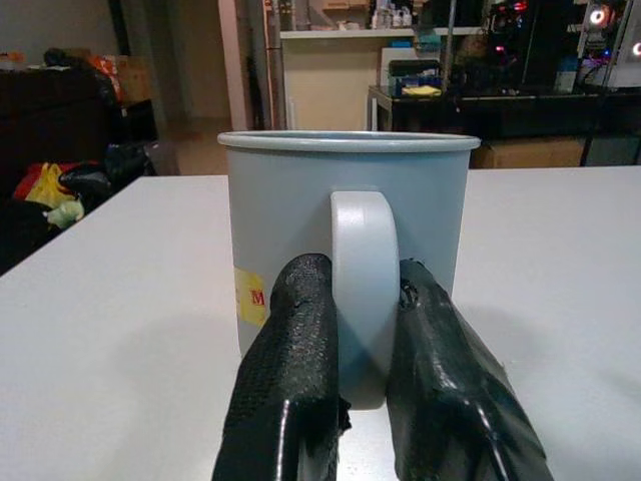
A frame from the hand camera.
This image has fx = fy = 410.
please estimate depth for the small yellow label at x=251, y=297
Approximately 13.3 centimetres
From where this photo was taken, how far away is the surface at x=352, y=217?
Approximately 8.3 centimetres
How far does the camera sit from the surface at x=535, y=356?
Approximately 28.1 centimetres
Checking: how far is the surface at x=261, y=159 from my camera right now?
Approximately 11.0 centimetres
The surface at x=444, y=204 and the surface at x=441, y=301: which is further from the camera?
The surface at x=444, y=204
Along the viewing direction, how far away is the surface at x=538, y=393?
Approximately 25.3 centimetres
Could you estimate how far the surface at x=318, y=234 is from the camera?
Approximately 10.5 centimetres
